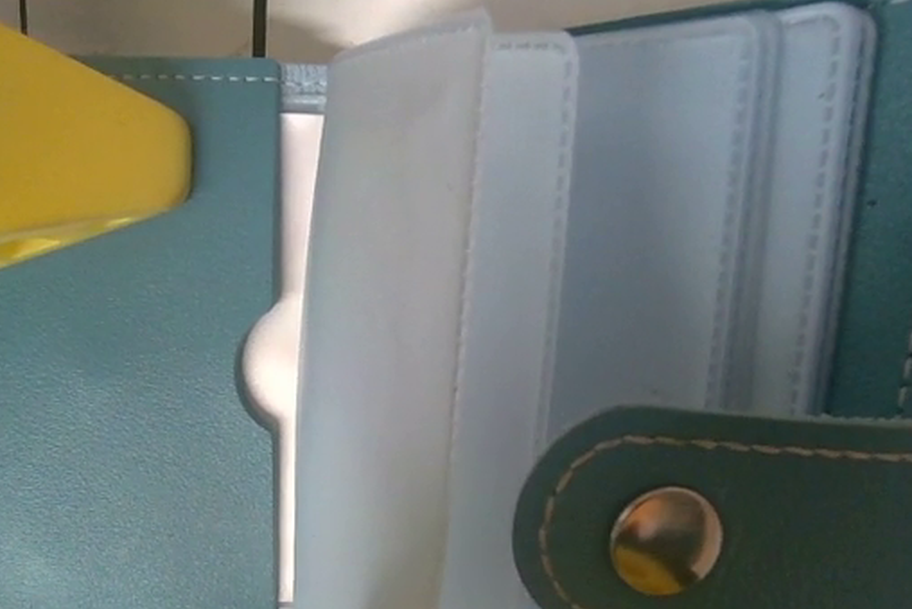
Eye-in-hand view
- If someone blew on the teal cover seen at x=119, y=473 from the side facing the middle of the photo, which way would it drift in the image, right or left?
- left
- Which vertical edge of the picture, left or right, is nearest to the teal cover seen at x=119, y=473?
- left
